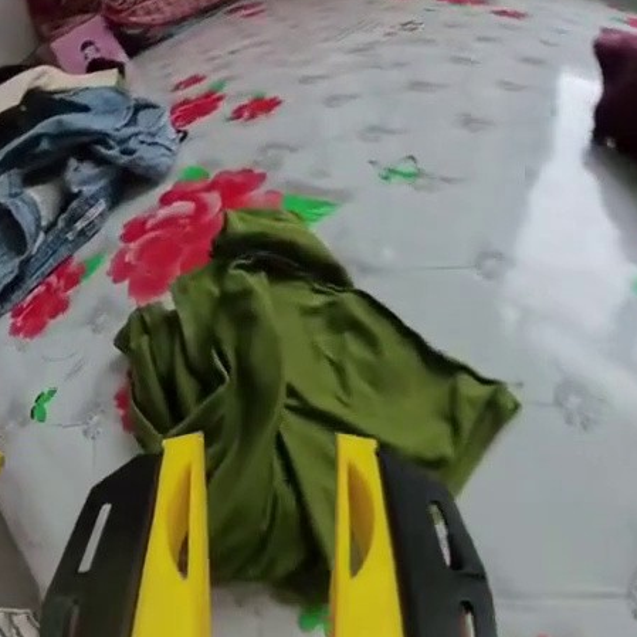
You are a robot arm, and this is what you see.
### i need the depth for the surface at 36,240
About 0.449 meters.

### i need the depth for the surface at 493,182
About 0.360 meters.

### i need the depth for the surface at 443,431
About 0.221 meters.

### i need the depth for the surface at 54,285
About 0.421 meters.

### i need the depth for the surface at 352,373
About 0.249 meters.

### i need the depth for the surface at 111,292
About 0.375 meters.

